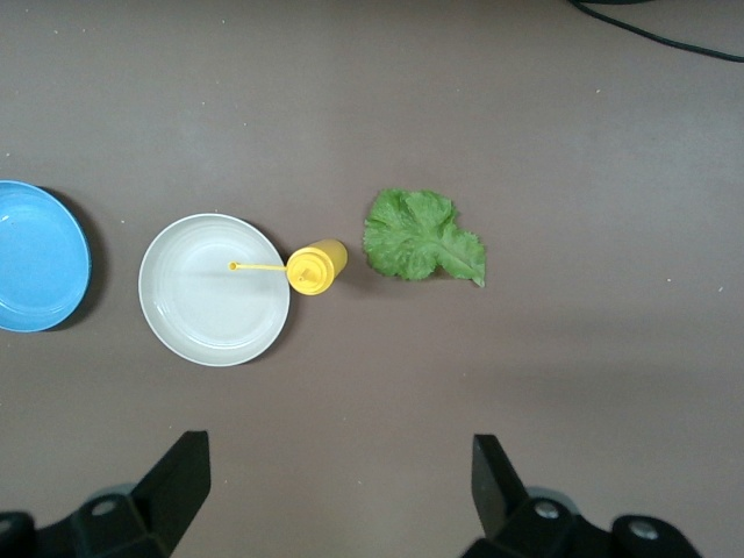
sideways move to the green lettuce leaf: right by 2.5 inches
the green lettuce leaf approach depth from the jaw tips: 15.9 inches
